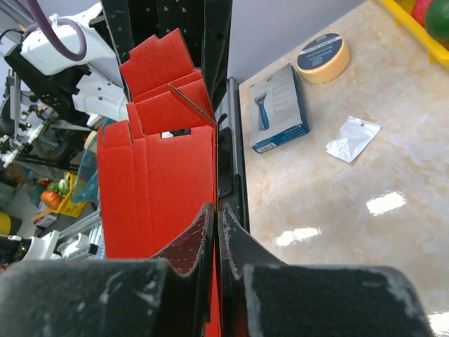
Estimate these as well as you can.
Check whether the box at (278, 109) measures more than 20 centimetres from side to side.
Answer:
no
